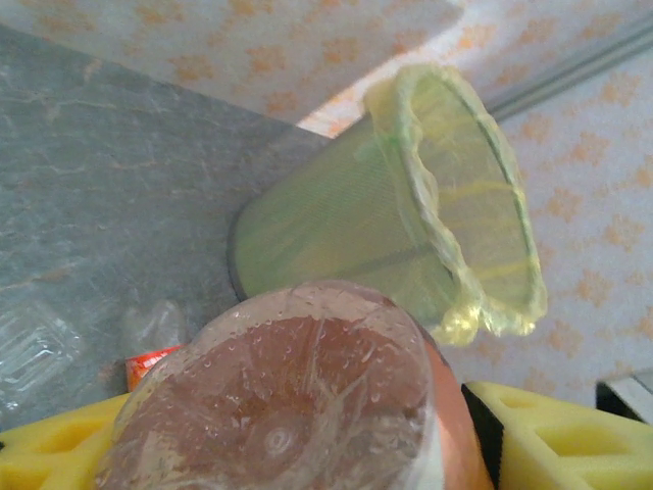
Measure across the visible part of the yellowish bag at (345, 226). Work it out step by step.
True size ≈ 36.1 cm
Edge pixels: (228, 253), (521, 187)
Apparent size = sqrt((521 - 228)^2 + (253 - 187)^2) = 300 px
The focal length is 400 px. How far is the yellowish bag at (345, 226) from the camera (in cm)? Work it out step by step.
Distance from the camera = focal length * true size / apparent size = 400 * 36.1 / 300 = 48.1 cm
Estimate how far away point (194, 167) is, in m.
0.500
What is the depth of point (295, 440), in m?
0.065
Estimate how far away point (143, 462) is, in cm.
6.4
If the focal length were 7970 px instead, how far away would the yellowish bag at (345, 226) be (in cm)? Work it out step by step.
Distance from the camera = focal length * true size / apparent size = 7970 * 36.1 / 300 = 959.1 cm
